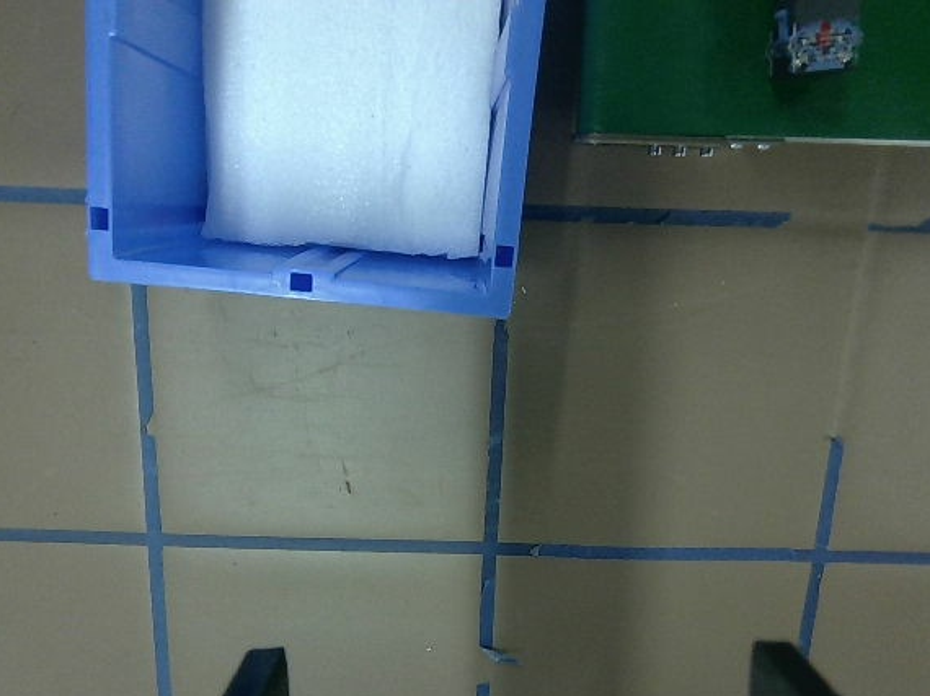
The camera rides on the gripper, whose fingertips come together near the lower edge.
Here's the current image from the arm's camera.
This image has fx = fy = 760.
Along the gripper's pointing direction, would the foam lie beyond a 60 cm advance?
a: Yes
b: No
b
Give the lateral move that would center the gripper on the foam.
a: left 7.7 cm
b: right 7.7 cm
a
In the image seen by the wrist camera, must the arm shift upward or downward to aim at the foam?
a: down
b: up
b
